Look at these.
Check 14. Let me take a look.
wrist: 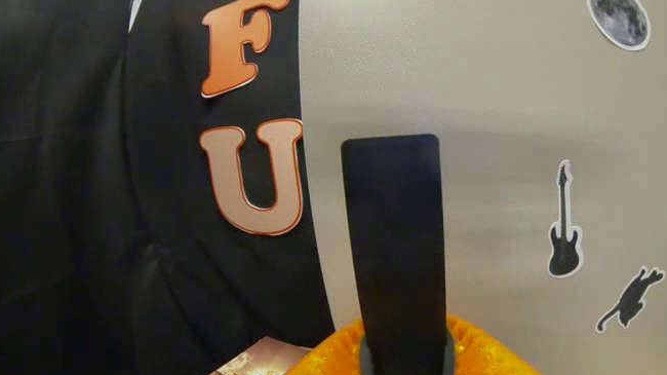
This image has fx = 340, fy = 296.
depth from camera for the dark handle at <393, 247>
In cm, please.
About 12.1 centimetres.

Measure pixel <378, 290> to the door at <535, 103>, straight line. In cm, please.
About 13.6 centimetres.

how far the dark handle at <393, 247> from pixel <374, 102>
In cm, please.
About 8.7 centimetres.

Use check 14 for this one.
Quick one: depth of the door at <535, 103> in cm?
About 15.1 centimetres.

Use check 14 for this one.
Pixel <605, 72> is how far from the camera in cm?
About 13.8 centimetres.

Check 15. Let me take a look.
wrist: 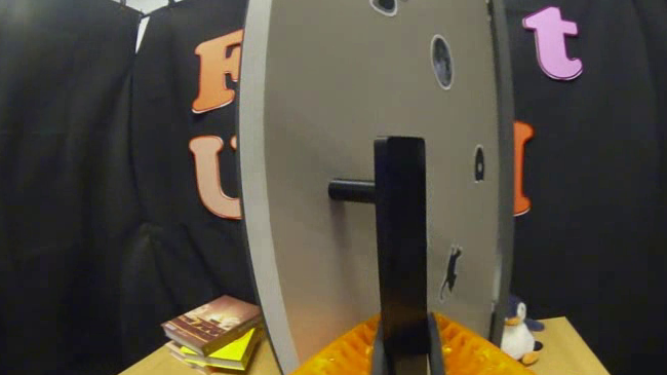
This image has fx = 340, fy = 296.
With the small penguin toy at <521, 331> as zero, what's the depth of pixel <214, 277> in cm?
About 42.4 centimetres.

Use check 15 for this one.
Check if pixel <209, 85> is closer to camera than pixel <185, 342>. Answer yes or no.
No.

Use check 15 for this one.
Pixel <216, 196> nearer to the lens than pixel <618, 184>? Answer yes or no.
No.

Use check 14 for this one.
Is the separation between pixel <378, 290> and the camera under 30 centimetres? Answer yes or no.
Yes.

